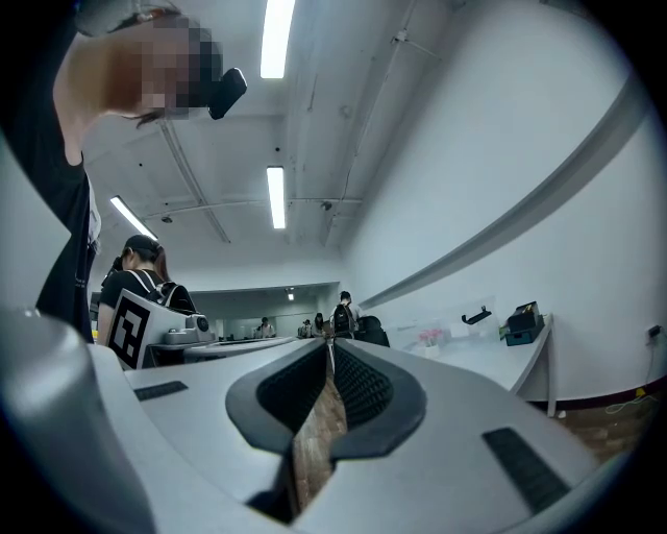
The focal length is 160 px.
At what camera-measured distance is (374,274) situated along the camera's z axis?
8.313ft

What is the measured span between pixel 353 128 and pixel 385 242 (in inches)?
64.60

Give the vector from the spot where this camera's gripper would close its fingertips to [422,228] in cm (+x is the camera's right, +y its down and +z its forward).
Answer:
(97.3, -39.6, 137.5)

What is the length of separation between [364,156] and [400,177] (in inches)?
25.44

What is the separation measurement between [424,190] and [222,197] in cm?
317.4

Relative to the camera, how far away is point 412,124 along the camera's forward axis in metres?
1.317

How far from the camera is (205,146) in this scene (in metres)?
1.583

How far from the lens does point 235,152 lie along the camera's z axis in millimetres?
1822

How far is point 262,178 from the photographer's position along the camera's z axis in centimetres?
233.8

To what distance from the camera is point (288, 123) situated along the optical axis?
4.704ft

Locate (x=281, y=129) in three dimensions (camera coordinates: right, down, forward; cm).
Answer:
(-63.8, -176.1, 168.7)

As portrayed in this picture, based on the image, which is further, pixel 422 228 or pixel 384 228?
pixel 384 228

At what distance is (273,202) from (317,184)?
0.889m

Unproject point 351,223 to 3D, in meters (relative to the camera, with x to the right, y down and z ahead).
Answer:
(0.468, -0.817, 3.290)

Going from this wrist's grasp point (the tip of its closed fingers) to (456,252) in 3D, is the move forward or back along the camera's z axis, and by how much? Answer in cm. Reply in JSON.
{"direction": "forward", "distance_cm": 113.8}

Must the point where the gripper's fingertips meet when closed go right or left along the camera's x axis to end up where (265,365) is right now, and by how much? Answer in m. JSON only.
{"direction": "left", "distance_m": 0.024}

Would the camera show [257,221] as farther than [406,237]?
Yes

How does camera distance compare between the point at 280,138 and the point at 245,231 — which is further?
the point at 245,231

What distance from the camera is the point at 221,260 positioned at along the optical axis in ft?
11.048

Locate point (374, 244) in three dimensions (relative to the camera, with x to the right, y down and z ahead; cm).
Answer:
(72.3, -27.9, 247.3)

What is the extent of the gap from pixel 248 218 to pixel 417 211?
305.9 cm

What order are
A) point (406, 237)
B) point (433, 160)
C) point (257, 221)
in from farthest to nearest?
point (257, 221) > point (406, 237) > point (433, 160)

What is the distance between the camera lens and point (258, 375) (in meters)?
0.057

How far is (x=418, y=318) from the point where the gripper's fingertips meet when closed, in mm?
2114

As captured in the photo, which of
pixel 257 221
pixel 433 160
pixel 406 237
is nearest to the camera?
pixel 433 160

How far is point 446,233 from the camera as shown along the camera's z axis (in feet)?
3.948

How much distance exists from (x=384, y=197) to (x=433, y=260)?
1.165 m
